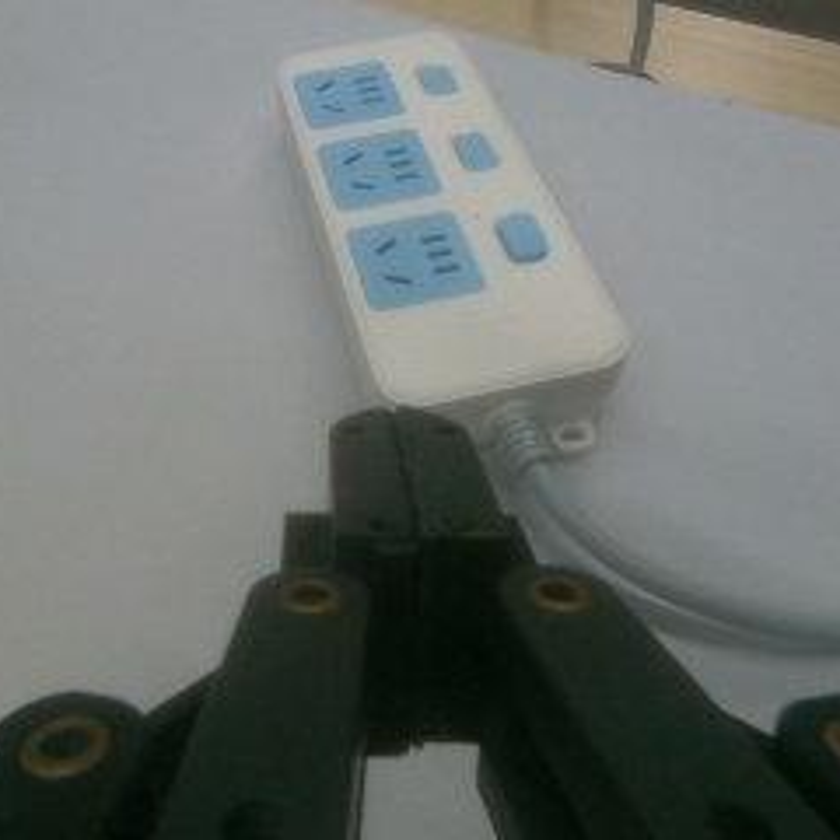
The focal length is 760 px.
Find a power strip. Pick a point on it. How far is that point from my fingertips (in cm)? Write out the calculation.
Where the fingertips would meet: at (383, 478), depth ≈ 11.2 cm
Power strip: at (481, 320), depth ≈ 20.8 cm
Forward = object depth - fingertip depth = 20.8 - 11.2 = 9.6 cm
Right of the fingertips ≈ 3.4 cm
Down from the fingertips ≈ -3.6 cm
Straight-line distance = sqrt(forward^2 + right^2 + down^2) = sqrt(9.6^2 + 3.4^2 + (-3.6)^2) = 10.8 cm
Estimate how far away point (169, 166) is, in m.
0.296
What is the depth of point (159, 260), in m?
0.268
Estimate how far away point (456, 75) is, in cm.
27.2
